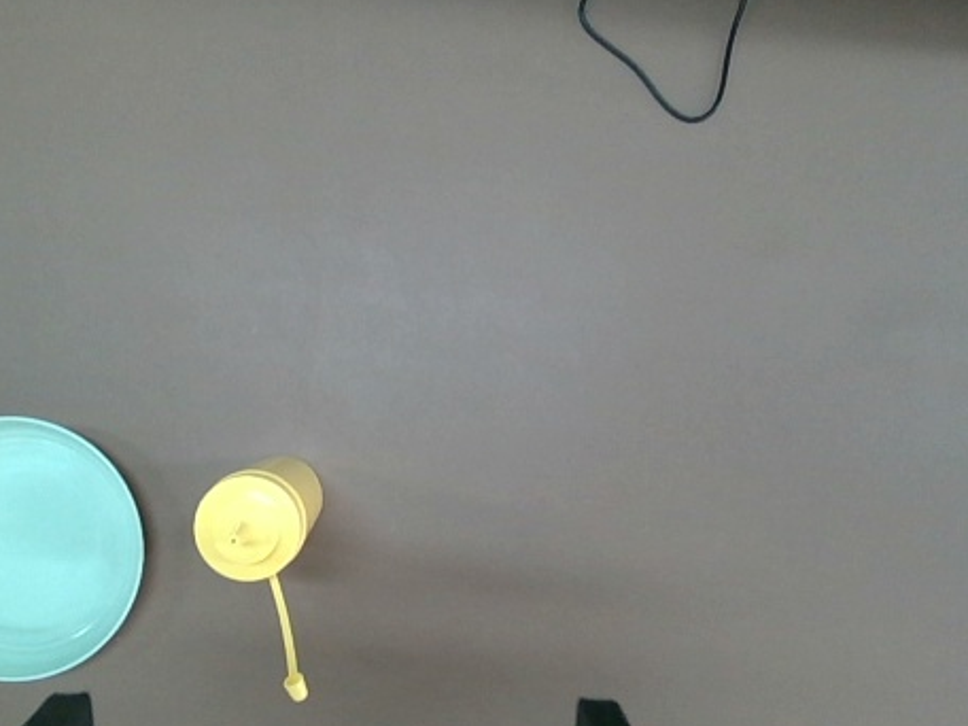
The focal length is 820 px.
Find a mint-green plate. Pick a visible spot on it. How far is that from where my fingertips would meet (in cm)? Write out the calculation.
Where the fingertips would meet: at (341, 719), depth ≈ 16.4 cm
Mint-green plate: at (11, 548), depth ≈ 62.7 cm
Ahead = object depth − fingertip depth = 62.7 − 16.4 = 46.3 cm
Right of the fingertips ≈ -28.4 cm
Down from the fingertips ≈ 3.9 cm
Straight-line distance = √(ahead² + right² + down²) = √(46.3² + (-28.4)² + 3.9²) = 54.5 cm
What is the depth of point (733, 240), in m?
0.634
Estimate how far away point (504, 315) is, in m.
0.634
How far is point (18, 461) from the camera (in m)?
0.625
